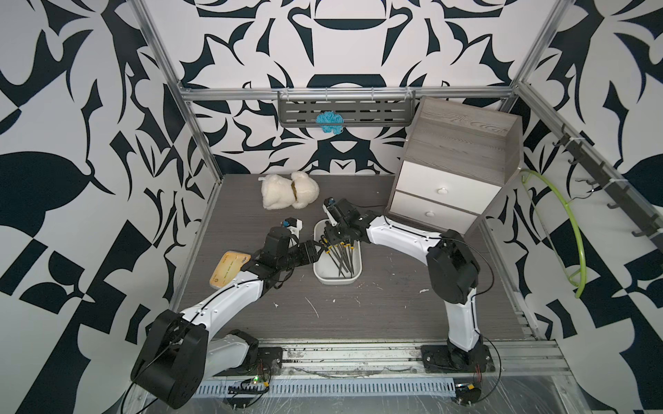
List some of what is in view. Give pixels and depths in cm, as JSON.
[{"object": "aluminium cage frame", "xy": [185, 94], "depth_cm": 92.6}, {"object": "green hoop tube", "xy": [526, 171], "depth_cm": 87.3}, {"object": "grey white drawer cabinet", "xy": [455, 161], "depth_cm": 83.2}, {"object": "white plush toy animal", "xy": [278, 192], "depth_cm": 101.0}, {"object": "teal crumpled cloth", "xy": [326, 117], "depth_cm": 92.3}]
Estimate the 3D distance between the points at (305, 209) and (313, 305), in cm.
38.6
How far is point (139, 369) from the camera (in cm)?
41.5
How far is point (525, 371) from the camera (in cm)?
74.1
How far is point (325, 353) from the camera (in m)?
0.773
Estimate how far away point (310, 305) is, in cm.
85.9
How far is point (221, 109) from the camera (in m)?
0.999
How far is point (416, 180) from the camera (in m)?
0.830
